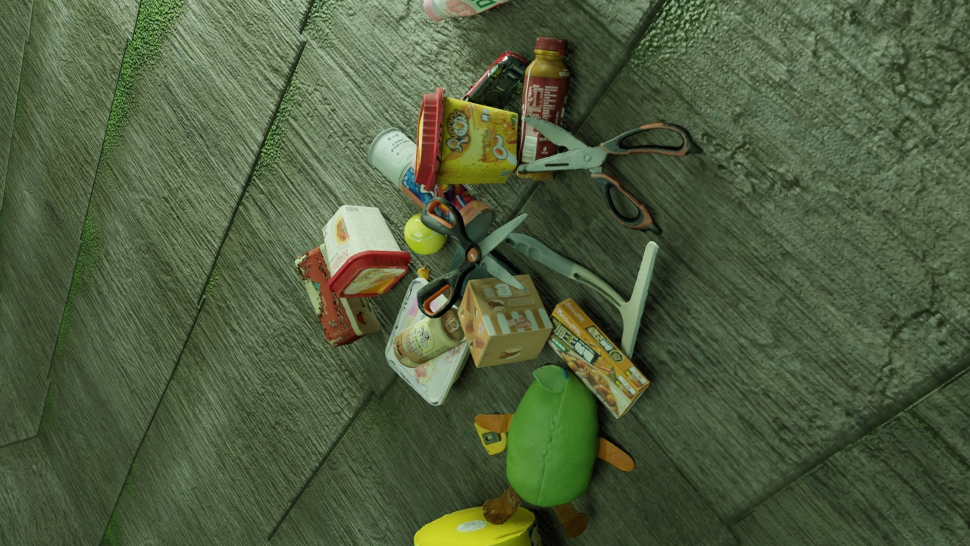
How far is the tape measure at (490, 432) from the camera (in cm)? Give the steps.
Opposite edges: (492, 414), (492, 455)
True size: about 6.3 cm
Apparent size = 455 - 414 = 41 px
Focal length: about 700 px
Distance from the camera = focal length * true size / apparent size = 700 * 6.3 / 41 = 107.6 cm
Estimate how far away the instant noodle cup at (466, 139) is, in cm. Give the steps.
Opposite edges: (416, 139), (518, 139)
True size: about 13.3 cm
Apparent size = 518 - 416 = 102 px
Distance from the camera = focal length * true size / apparent size = 700 * 13.3 / 102 = 91.3 cm
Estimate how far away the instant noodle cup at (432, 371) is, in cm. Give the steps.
Opposite edges: (418, 277), (439, 405)
True size: about 20.3 cm
Apparent size = sqrt((439 - 418)^2 + (405 - 277)^2) = 130 px
Distance from the camera = focal length * true size / apparent size = 700 * 20.3 / 130 = 109.3 cm
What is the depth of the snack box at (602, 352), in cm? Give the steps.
Opposite edges: (552, 311), (634, 402)
True size: about 16.0 cm
Apparent size = sqrt((634 - 552)^2 + (402 - 311)^2) = 122 px
Distance from the camera = focal length * true size / apparent size = 700 * 16.0 / 122 = 91.8 cm
